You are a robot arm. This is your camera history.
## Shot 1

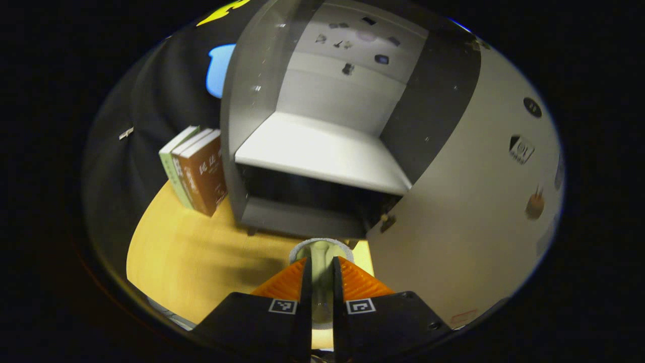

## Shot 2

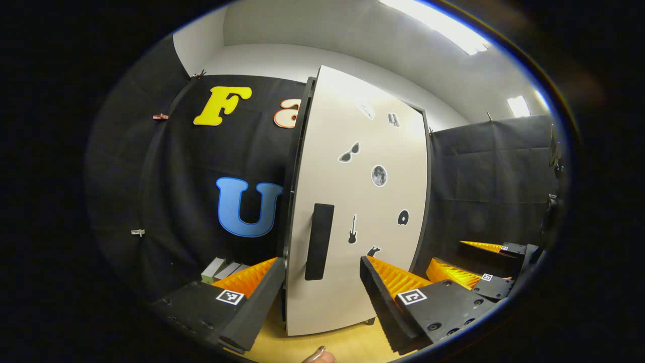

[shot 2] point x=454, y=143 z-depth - 34.2 in
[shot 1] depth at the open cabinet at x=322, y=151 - 12.6 in
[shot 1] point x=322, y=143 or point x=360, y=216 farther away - point x=360, y=216
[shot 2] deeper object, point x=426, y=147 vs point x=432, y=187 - point x=432, y=187
